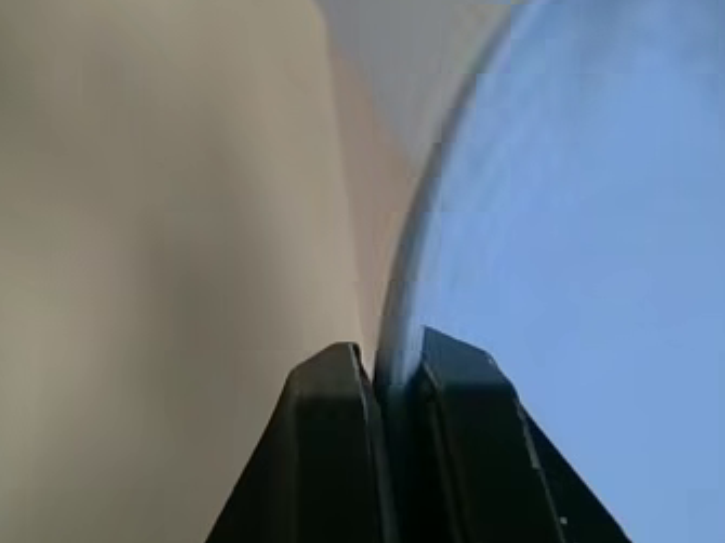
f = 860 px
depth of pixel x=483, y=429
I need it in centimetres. Looks like 7 cm.
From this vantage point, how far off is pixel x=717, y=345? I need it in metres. About 0.15 m.
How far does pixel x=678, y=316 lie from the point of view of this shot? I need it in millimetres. Its depth is about 144 mm.
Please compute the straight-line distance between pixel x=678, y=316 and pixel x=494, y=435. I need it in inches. Approximately 3 in.
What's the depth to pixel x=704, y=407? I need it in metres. The depth is 0.15 m.
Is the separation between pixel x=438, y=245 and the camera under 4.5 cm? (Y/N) N
